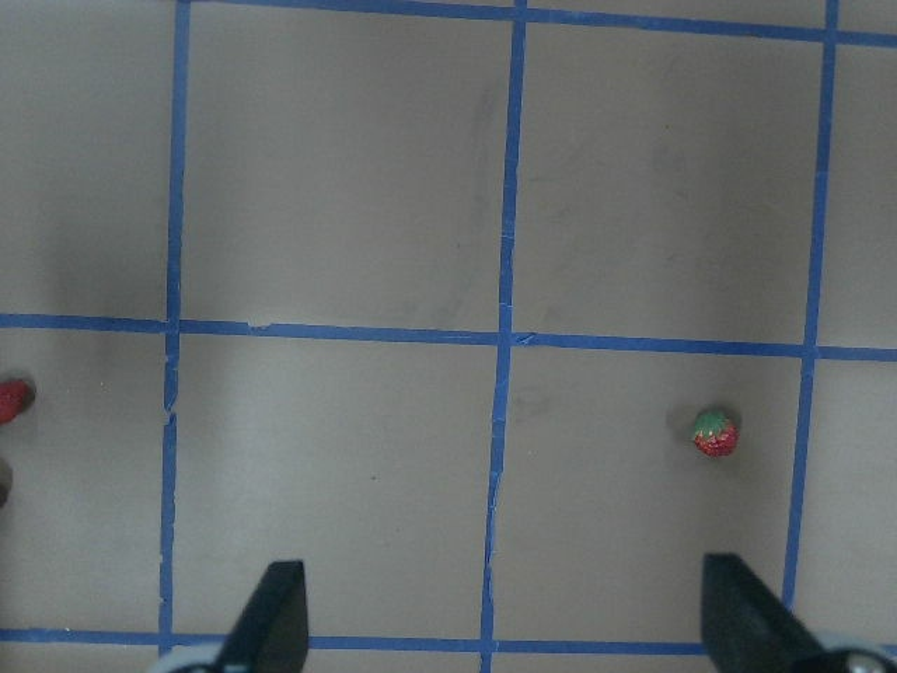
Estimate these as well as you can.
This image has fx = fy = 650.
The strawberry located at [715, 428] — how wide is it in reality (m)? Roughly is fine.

Close to 0.03 m.

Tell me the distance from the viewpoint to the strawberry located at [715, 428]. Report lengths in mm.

I'd estimate 471 mm.

